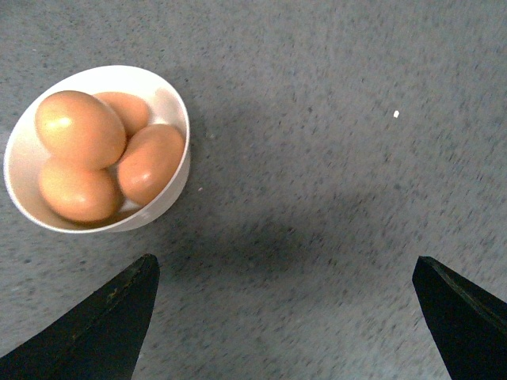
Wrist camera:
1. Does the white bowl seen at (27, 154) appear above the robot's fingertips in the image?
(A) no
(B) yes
B
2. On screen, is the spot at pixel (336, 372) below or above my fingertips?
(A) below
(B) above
A
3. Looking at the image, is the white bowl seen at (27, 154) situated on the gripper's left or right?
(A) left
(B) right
A
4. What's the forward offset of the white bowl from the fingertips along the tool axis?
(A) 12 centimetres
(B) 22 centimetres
A
